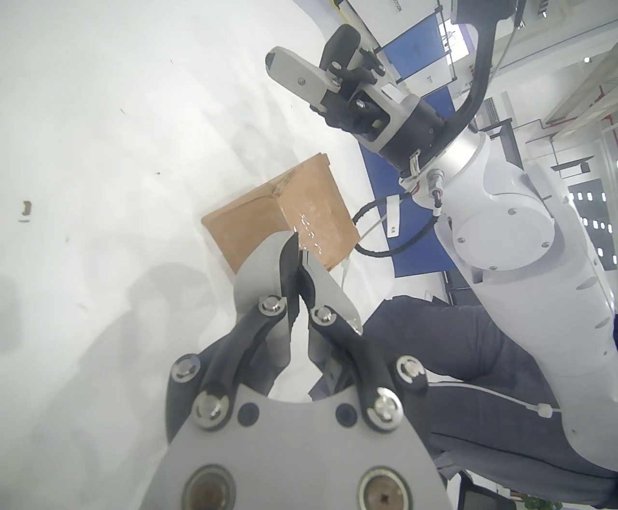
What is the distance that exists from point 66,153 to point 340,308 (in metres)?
0.178

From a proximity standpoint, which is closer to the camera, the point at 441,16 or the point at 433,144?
the point at 433,144

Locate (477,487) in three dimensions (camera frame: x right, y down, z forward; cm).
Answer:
(108.1, 141.6, 124.6)

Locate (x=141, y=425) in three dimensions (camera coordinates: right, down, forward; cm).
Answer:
(-9.3, 10.0, 12.8)

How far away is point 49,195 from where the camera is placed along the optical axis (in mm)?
117

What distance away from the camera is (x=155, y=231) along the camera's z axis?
15.7 cm

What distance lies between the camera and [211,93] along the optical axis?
22.0 cm

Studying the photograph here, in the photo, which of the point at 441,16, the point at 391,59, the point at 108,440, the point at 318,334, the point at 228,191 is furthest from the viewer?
the point at 391,59

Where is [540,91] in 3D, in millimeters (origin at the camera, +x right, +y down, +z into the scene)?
(5258, -3562, 4453)

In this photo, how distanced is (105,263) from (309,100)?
179 mm

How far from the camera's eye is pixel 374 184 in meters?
0.524

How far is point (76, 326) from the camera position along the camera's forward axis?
11.6 cm

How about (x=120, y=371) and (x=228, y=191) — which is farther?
(x=228, y=191)

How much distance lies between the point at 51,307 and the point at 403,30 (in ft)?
17.342

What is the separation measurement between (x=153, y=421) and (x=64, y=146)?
0.564ft

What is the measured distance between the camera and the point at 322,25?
248.9 centimetres

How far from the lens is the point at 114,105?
15.1 centimetres

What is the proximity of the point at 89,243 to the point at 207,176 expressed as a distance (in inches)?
4.01

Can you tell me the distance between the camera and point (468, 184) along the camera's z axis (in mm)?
187

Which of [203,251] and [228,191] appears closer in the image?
[203,251]

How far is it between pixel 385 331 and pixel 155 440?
0.716 meters

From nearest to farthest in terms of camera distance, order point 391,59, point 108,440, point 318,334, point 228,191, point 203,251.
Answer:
1. point 318,334
2. point 108,440
3. point 203,251
4. point 228,191
5. point 391,59

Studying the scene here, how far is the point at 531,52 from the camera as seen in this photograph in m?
3.697
